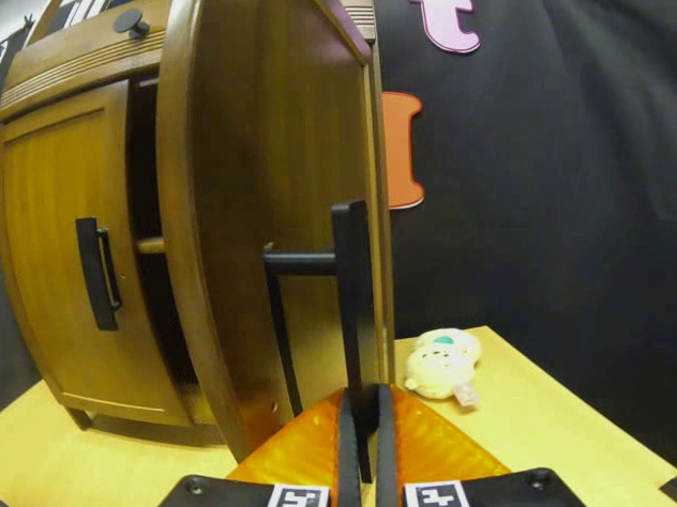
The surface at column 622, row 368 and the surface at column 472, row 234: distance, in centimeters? 60.6 centimeters.
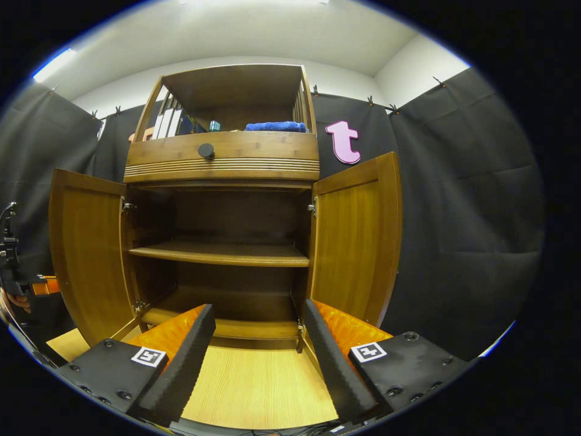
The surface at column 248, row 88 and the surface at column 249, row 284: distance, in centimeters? 102.9 centimeters.
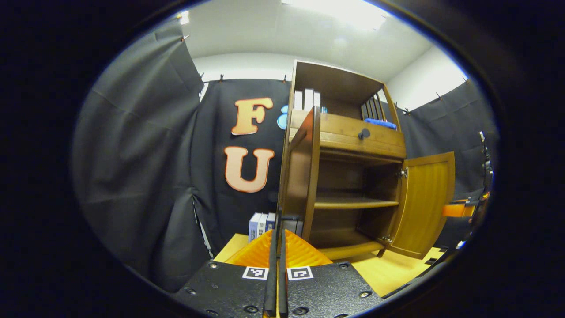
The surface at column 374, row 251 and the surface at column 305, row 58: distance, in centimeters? 291.2 centimeters.
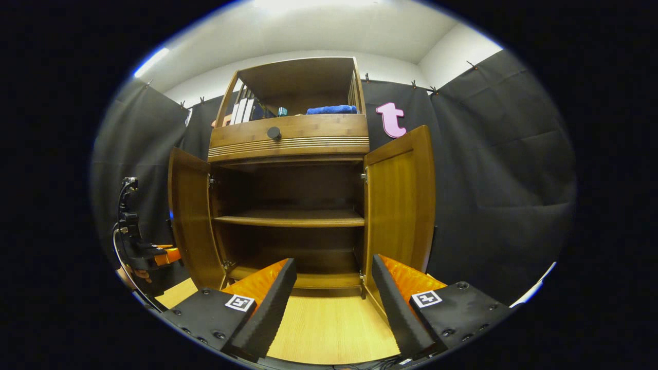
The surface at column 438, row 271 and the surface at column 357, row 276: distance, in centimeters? 70.0 centimeters.
